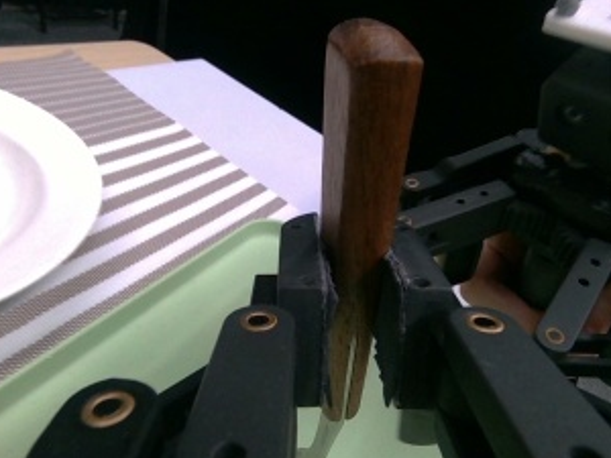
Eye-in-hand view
| point 426,357 depth from viewpoint | 0.079 m. |
| the brown wooden handle at 369,133 camera range | 0.072 m. |
| point-to-point distance the brown wooden handle at 369,133–point 78,90 | 0.410 m. |
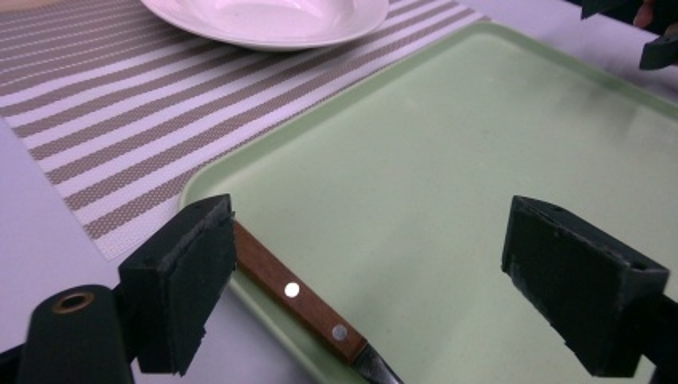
| the brown wooden handle at 295,292 depth from viewpoint | 0.157 m. |
| point 587,160 camera range | 0.261 m. |
| point-to-point distance the brown wooden handle at 295,292–point 350,253 | 0.039 m. |
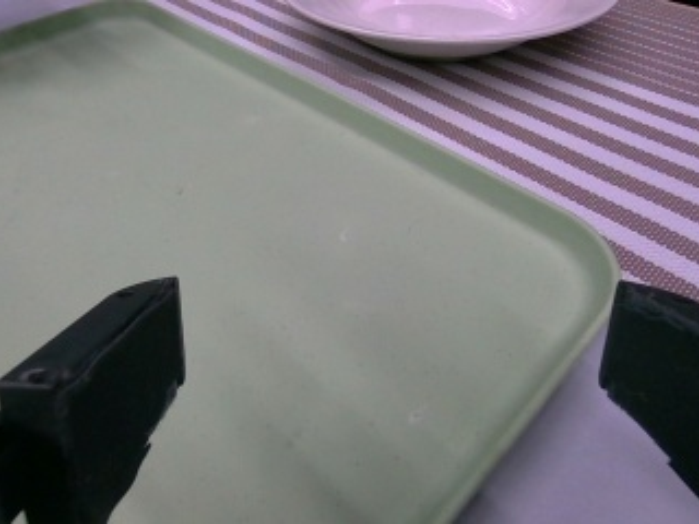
| the tray at 212,219 depth from viewpoint | 0.200 m. |
| point 617,234 camera range | 0.191 m. |
| point-to-point distance point 29,171–the tray at 212,219 | 0.104 m. |
